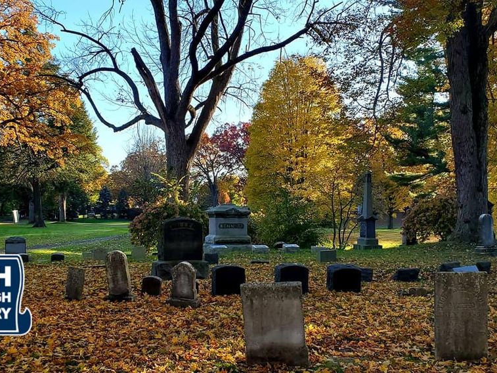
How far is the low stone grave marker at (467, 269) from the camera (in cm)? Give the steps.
Opposite edges: (451, 269), (479, 269)
Physical size across the view ≈ 38.2 cm
Apparent size = 479 − 451 = 28 px
Focal length ≈ 500 px
Distance from the camera = focal length × physical size ÷ apparent size = 500 × 38.2 ÷ 28 = 682.1 cm
